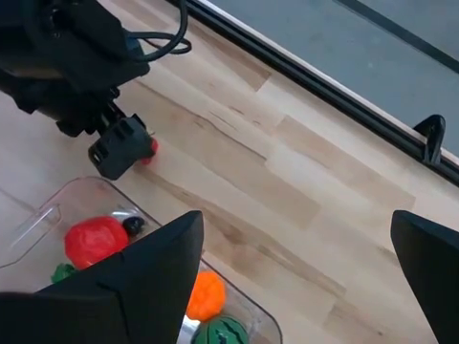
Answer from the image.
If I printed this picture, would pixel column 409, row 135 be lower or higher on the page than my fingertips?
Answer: higher
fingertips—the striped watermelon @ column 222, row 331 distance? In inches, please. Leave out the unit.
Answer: 10.4
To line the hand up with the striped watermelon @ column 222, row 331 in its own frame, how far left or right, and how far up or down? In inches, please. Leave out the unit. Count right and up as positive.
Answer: -2.7, -8.3
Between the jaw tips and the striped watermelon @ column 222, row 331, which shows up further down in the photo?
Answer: the striped watermelon @ column 222, row 331
